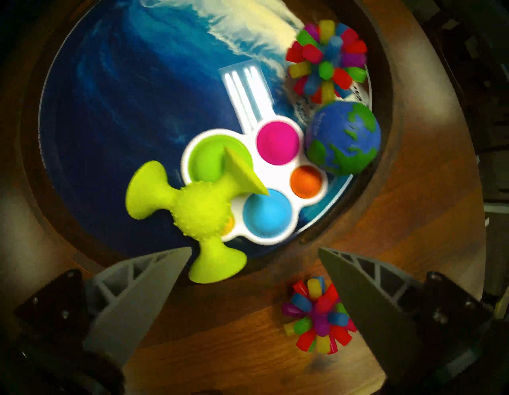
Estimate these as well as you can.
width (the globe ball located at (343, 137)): 0.060 meters
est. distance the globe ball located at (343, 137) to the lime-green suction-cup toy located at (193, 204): 0.121 meters
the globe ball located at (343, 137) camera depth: 0.140 meters
